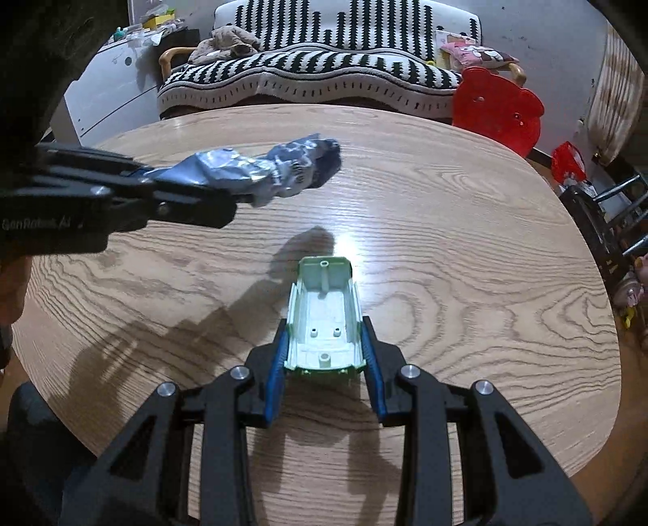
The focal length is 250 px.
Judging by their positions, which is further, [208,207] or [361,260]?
[361,260]

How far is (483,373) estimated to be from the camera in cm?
12.8

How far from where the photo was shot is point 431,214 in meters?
0.21

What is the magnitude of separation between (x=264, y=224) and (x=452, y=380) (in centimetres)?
18.3

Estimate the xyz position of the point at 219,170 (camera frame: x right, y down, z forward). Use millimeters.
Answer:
(-49, -44, 102)

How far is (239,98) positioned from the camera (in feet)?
2.67

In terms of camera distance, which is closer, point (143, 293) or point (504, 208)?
point (143, 293)

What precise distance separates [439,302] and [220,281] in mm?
156

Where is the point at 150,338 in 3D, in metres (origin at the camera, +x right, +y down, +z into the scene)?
(-0.124, 0.051, 0.140)

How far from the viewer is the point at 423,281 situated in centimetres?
17.1

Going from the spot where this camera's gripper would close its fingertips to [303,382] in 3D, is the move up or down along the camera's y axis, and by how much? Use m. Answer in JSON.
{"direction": "down", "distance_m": 0.030}

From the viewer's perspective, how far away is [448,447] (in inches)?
1.74

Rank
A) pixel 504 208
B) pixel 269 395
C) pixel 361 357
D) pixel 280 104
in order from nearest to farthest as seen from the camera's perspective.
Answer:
pixel 269 395, pixel 361 357, pixel 504 208, pixel 280 104

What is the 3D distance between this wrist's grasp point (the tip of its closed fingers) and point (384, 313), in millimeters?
47

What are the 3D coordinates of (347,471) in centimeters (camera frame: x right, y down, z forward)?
(1.2, 11.0, 9.9)

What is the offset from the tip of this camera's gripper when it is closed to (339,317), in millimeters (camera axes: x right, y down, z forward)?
(7, -9, 2)

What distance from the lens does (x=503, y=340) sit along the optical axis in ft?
0.46

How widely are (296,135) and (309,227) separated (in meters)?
0.18

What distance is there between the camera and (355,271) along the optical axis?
0.17 metres

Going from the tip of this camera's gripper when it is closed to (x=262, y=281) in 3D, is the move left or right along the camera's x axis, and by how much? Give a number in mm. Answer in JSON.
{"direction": "left", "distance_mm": 44}

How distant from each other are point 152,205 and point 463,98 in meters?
0.94

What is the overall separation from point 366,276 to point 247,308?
0.276 ft

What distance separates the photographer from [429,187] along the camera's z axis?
0.24 metres

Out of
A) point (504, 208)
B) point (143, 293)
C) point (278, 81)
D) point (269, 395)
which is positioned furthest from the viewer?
point (278, 81)

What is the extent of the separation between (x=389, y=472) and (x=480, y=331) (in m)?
0.11

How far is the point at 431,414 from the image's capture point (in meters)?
0.06

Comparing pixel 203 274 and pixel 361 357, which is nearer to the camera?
pixel 361 357
